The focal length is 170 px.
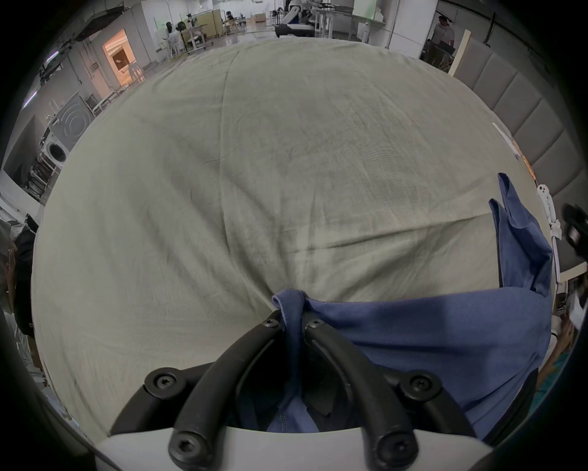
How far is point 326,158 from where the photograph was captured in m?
0.118

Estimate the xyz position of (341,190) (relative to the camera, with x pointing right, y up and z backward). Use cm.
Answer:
(3.1, 2.9, -10.8)

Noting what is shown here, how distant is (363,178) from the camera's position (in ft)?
0.368

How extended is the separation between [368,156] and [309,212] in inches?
2.78

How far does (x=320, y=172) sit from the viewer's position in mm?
113

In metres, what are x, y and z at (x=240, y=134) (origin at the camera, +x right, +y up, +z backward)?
(-0.046, 0.087, -0.127)

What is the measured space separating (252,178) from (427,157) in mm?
160

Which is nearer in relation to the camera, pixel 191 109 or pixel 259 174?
pixel 259 174

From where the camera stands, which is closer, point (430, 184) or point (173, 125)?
point (430, 184)

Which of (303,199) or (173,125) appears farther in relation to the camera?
(173,125)

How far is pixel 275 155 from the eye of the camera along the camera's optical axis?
0.118 metres

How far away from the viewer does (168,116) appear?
151 mm

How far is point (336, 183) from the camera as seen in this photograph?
0.362 ft

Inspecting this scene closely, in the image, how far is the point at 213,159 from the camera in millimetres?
118

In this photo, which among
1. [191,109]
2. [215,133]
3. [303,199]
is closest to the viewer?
[303,199]

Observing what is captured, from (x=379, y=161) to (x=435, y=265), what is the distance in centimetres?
8.9

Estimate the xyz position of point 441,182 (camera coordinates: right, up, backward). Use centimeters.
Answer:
(13.2, 4.8, -11.5)

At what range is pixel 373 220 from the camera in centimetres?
10.2

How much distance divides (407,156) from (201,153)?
0.178 meters

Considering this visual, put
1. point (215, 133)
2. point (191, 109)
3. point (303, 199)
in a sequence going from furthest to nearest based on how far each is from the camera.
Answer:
point (191, 109), point (215, 133), point (303, 199)

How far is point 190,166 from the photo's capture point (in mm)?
118

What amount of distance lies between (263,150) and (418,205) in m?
0.123

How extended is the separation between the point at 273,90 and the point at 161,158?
144mm
